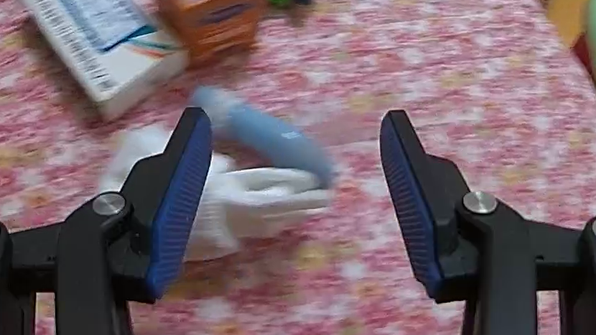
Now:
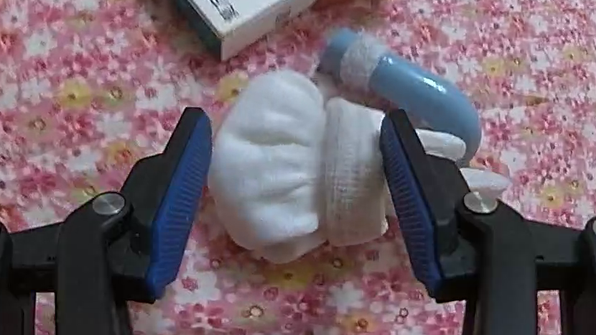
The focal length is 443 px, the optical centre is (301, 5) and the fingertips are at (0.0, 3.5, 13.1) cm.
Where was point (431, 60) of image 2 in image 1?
[294, 104]
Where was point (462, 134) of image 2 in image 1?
[313, 169]
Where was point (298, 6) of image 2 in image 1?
[169, 71]
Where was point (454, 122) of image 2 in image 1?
[302, 160]
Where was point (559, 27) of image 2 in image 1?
[437, 56]
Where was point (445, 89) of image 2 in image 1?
[289, 133]
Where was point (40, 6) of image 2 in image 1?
out of view
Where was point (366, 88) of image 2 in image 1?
[225, 136]
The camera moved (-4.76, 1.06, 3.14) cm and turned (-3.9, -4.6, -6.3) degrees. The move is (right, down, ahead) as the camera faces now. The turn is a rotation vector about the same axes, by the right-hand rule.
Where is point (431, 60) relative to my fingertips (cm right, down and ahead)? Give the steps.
Same point in image 1: (294, 104)
Lens distortion: small
Corrected for the turn = (294, 104) rotated by (3.9, 4.6, 6.3) degrees = (320, 73)
Parallax in x = 320 - 431 = -111 px
Pixels from centre = 320 - 301 = 19 px
Depth = (focal length * move right - pixels from centre * move ahead) / parallax = (443 * (-4.76) - 19 * 3.14) / (-111) = (-2108.68 - 59.66) / (-111) = -2168.34 / (-111) = 19.5 cm
Right of the camera: about 5.9 cm
Down from the camera: about 2.5 cm
Offset = (right, down, depth) - fingertips = (5.9, 2.5, 19.5) - (0.0, 3.5, 13.1) = (5.9, -1.0, 6.4) cm
Is that point where the fingertips would close? no
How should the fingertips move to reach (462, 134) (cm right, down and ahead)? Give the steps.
Same point in image 1: (313, 169)
Lens distortion: too large to triangulate
Depth by eye: about 14.7 cm
Right of the camera: about 5.8 cm
Down from the camera: about 4.6 cm
Offset = (right, down, depth) - fingertips = (5.8, 4.6, 14.7) - (0.0, 3.5, 13.1) = (5.8, 1.1, 1.6) cm
Is that point where the fingertips would close? no
